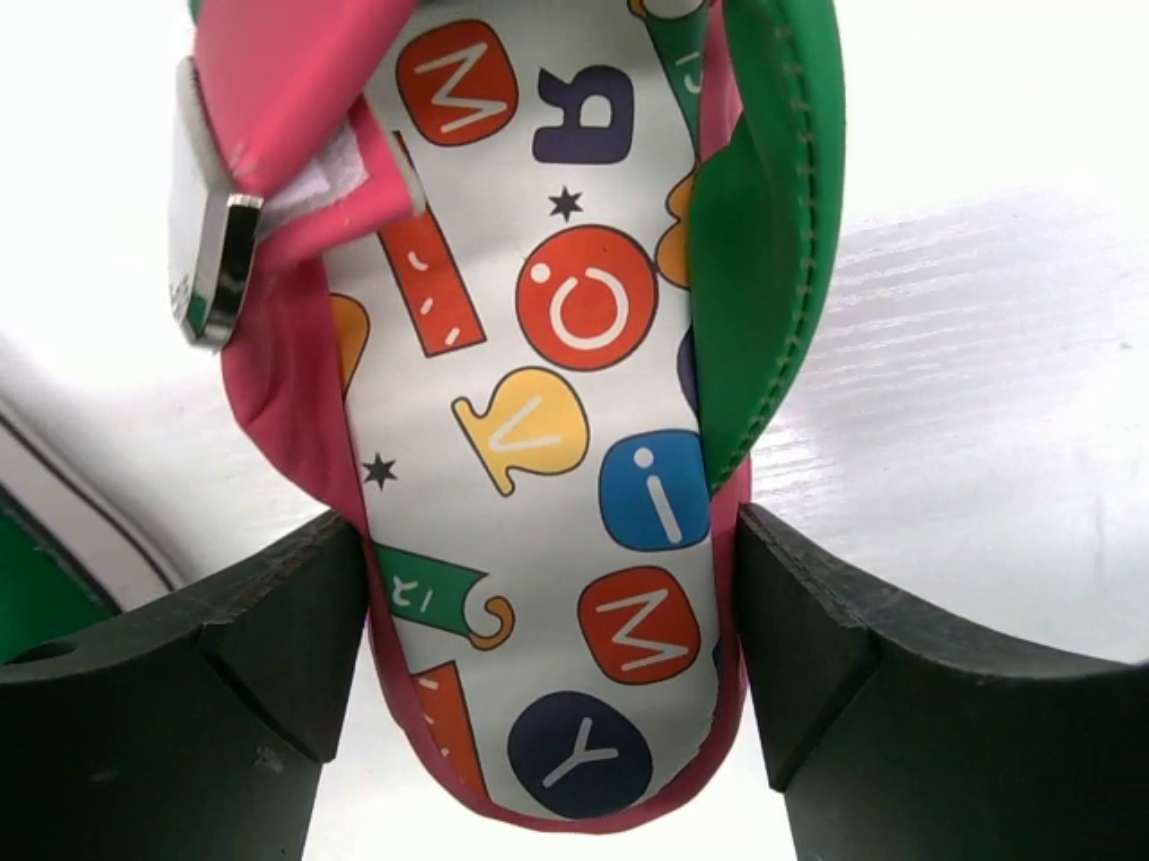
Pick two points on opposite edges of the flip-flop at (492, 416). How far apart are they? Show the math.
True size: about 8.2 cm
Opposite edges: (236, 416), (771, 416)
Apparent size = 771 - 236 = 535 px
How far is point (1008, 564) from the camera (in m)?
0.194
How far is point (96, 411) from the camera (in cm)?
17.9
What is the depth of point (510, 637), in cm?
13.1
